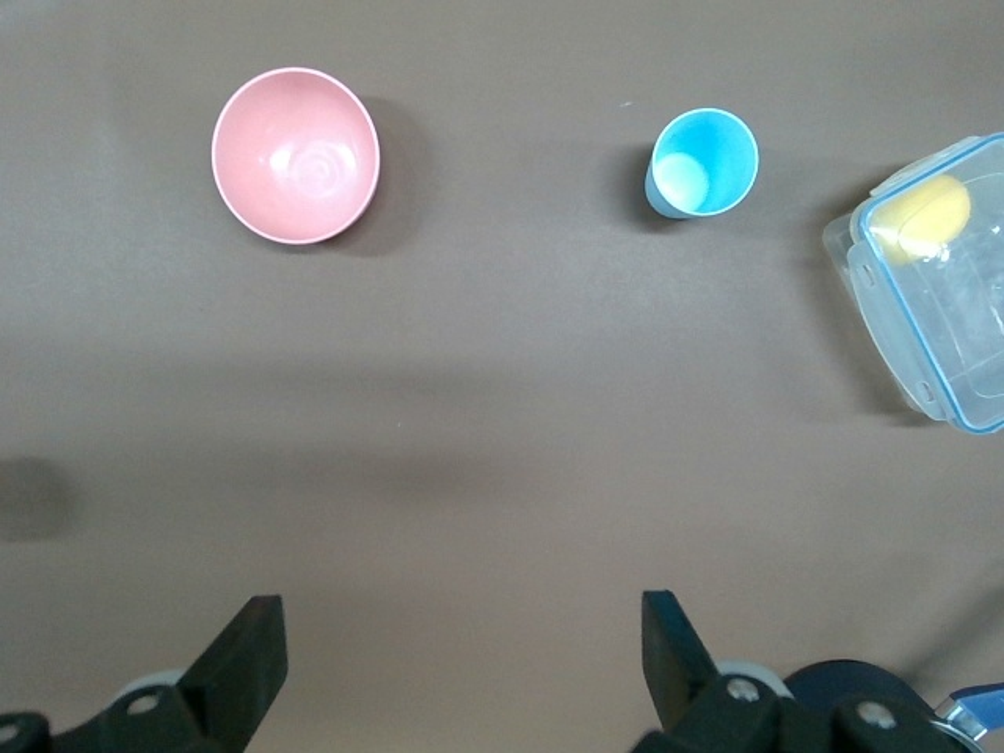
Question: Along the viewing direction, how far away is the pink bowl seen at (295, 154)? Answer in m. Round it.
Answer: 0.51

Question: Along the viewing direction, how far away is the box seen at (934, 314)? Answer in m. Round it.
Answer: 0.47

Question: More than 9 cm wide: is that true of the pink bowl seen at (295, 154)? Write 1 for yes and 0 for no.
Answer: 1

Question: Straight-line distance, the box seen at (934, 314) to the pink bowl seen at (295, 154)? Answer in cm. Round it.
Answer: 54

